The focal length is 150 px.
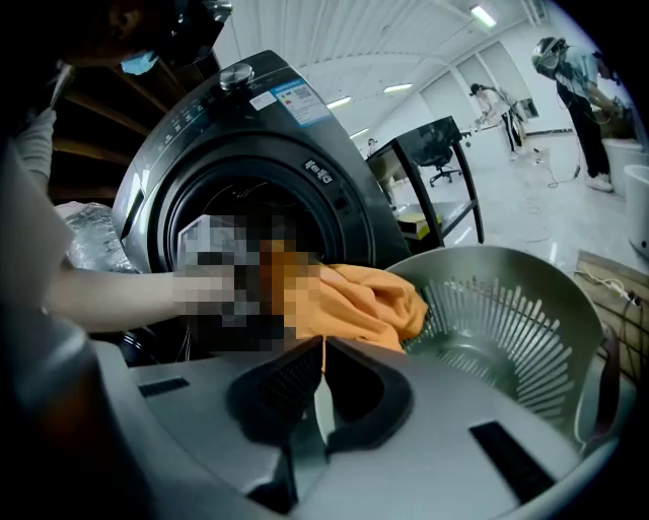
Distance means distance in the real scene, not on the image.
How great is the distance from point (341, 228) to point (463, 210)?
0.864 meters

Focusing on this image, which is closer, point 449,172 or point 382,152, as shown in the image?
point 382,152

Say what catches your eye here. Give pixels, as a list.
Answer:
- orange garment [360,304]
- laundry basket [507,304]

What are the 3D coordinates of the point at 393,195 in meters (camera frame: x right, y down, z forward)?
(0.500, -0.488, 1.030)

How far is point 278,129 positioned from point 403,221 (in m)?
0.775

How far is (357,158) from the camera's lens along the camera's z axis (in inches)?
9.43

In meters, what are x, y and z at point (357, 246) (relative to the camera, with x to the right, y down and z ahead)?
(0.060, -0.029, 0.291)

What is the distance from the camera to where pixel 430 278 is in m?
0.265

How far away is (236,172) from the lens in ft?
0.726

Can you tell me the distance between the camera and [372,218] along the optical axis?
27.2 centimetres

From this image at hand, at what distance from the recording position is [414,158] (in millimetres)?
509

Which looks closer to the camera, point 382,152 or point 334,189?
point 334,189

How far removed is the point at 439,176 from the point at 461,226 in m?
1.847

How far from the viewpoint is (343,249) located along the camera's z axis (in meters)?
0.292

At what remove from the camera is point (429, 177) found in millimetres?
2325

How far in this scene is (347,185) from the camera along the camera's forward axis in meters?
0.251

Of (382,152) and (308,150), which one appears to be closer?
(308,150)

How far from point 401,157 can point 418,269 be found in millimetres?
532
